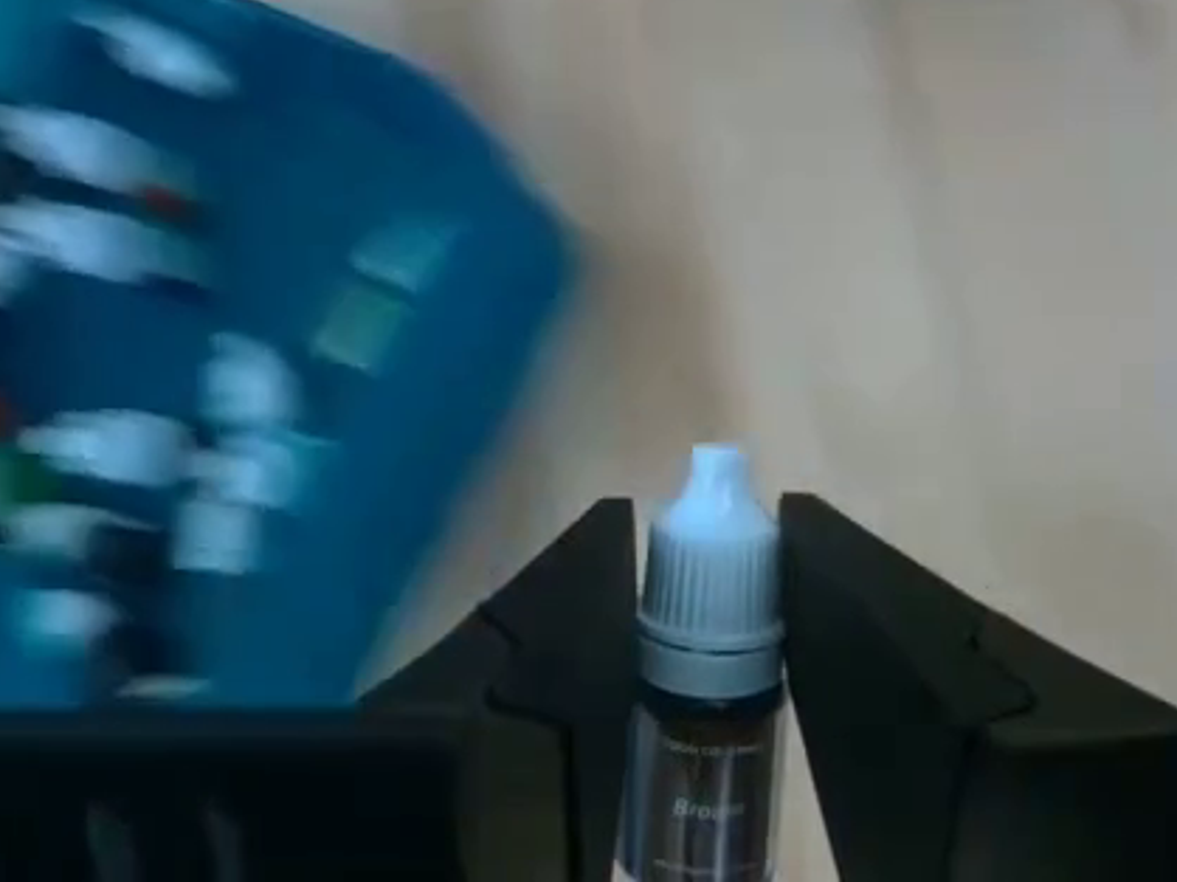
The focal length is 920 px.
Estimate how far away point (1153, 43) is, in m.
0.173
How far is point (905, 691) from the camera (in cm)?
6.9
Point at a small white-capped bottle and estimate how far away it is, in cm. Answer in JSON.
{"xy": [696, 838], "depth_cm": 9.9}
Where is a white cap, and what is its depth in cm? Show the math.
Location: (710, 612)
Edges: (710, 446), (710, 697)
Size in pixels = 697 − 446 = 251 px
Real size ≈ 2.7 cm
Distance from the camera = focal length × real size / size in pixels = 920 × 2.7 / 251 = 9.9 cm
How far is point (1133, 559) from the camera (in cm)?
16.3
